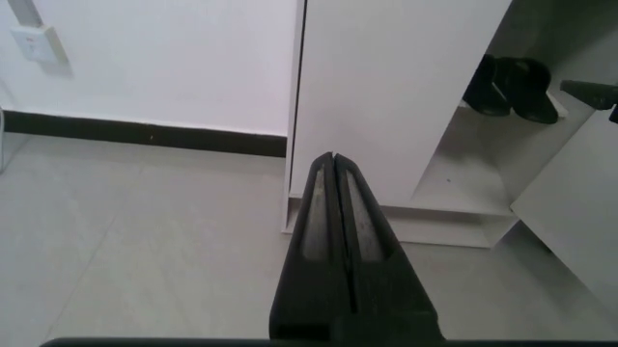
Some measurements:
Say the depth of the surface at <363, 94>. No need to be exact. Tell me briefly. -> Looks like 0.40 m.
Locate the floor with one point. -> <145, 241>
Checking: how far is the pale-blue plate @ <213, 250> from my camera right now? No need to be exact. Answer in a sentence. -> The camera can't see the pale-blue plate from here.
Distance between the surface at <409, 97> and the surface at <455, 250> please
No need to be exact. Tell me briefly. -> approx 0.41 m
